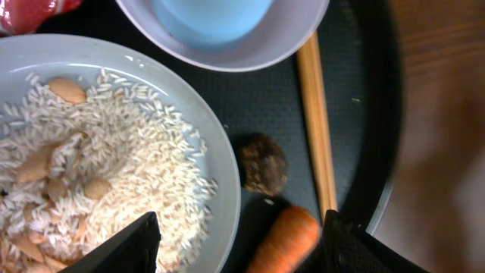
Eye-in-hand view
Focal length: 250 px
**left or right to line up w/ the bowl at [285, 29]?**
Right.

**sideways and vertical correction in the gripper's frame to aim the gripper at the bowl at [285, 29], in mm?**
Right 25 mm and up 66 mm.

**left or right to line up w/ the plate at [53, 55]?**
Left.

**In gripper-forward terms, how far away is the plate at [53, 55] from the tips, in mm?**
67 mm.

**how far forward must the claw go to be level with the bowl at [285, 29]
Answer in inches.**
3.2 in.

